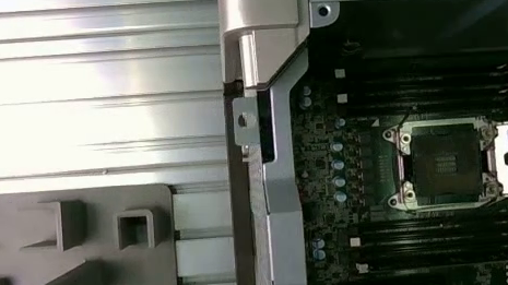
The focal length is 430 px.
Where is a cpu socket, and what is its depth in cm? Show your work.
Location: (445, 159)
Edges: (397, 167), (494, 161)
Apparent size = sqrt((494 - 397)^2 + (167 - 161)^2) = 97 px
Physical size ≈ 8.2 cm
Depth = focal length * physical size / apparent size = 430 * 8.2 / 97 = 36.4 cm
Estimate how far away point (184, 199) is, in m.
0.373
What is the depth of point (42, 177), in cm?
37.0
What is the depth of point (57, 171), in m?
0.370
